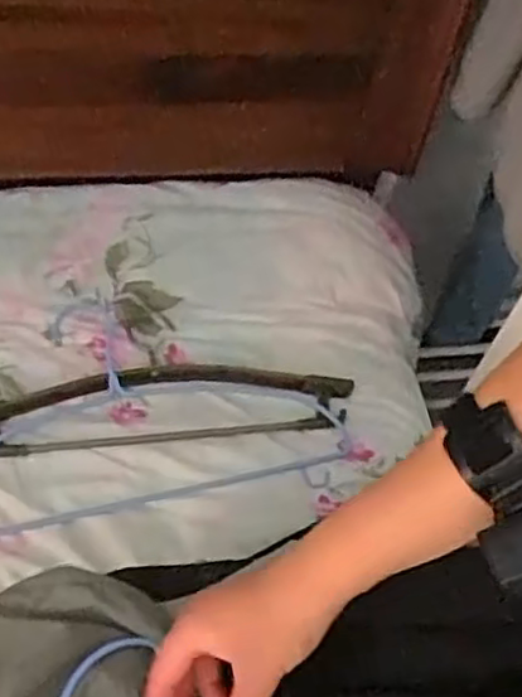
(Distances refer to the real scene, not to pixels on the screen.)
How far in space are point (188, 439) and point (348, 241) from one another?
336 mm

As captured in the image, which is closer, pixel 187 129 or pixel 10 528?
pixel 10 528

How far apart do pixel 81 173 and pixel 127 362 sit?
0.235 m

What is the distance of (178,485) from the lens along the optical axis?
2.616ft

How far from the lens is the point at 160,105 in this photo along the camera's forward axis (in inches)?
35.57

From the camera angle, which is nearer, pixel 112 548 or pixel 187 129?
pixel 112 548

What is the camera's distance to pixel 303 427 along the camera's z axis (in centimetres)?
86.0

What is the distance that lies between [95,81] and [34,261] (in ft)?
0.622

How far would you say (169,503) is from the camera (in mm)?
785

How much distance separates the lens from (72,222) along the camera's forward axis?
945 mm

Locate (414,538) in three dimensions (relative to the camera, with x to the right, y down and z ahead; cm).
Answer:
(8.2, 10.3, 44.1)

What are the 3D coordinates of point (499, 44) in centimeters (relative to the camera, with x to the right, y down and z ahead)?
(24.8, -31.3, 97.9)

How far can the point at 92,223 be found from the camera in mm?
947

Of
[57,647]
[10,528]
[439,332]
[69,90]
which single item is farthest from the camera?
[439,332]

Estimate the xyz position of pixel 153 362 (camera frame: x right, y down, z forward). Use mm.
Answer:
(-115, 16, 874)

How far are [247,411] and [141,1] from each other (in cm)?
39.4

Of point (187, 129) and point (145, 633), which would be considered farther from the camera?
point (187, 129)

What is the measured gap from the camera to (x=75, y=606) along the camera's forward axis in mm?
529

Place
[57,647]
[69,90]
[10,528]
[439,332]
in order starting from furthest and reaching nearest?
[439,332] > [69,90] > [10,528] > [57,647]

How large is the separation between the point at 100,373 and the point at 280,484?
223 millimetres

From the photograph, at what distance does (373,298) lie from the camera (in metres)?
0.998

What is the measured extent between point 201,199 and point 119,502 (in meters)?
0.391

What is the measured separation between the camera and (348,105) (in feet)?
3.279
